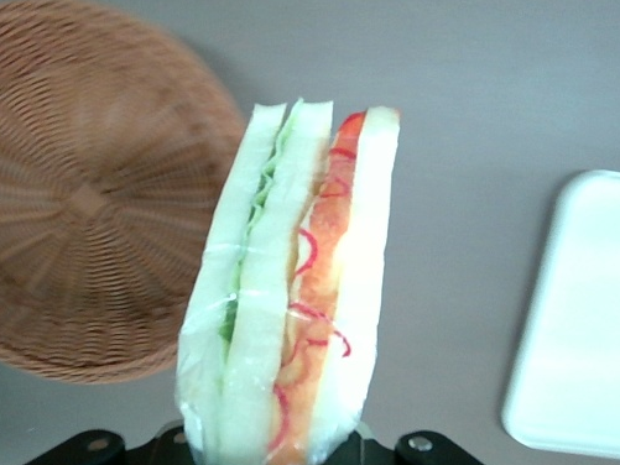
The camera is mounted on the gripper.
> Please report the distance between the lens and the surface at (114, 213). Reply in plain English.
Roughly 40.5 cm.
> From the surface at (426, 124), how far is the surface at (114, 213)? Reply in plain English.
27.0 cm
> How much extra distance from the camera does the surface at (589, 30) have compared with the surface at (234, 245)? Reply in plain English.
Just about 24.4 cm.
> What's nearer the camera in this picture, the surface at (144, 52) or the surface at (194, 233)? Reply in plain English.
The surface at (144, 52) is the nearer one.
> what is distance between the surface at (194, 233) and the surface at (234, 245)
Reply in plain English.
Approximately 29.0 cm.
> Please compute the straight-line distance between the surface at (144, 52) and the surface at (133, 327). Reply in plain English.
It's about 22.7 cm.
